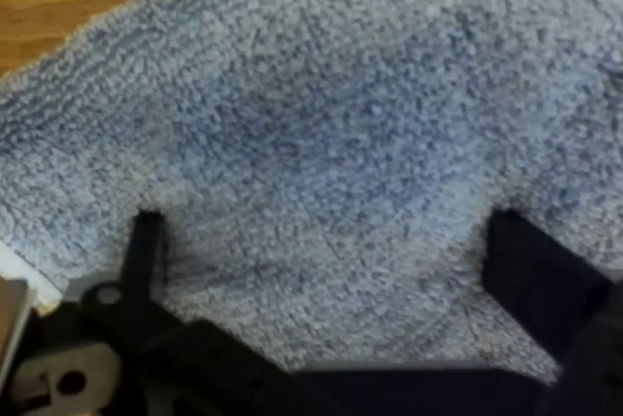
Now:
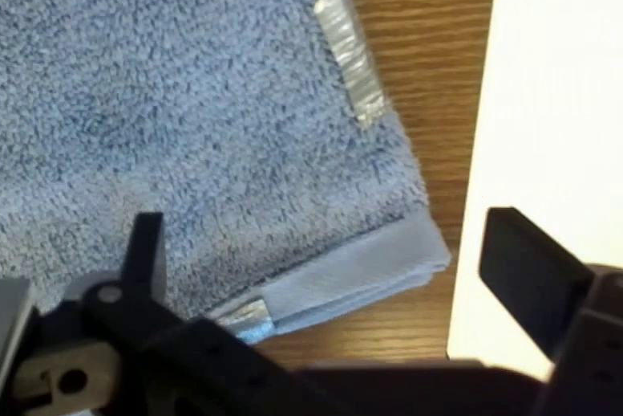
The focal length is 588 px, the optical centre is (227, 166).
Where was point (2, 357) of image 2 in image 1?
on the gripper
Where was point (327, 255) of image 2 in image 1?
out of view
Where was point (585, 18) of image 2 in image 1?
out of view
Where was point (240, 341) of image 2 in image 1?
on the gripper
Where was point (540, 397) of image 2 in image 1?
on the gripper
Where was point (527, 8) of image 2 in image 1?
out of view
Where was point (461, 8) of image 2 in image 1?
out of view
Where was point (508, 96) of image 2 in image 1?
out of view
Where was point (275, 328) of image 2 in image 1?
out of view
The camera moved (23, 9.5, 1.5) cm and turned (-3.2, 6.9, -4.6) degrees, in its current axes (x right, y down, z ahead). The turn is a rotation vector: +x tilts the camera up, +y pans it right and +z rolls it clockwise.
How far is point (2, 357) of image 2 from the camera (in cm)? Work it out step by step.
Match in image 1: it moves with the camera, so can't triangulate
Estimated depth ~ 9.5 cm
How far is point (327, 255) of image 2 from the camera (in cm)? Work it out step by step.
Match in image 1: out of view, so can't triangulate
Estimated depth ~ 20.6 cm
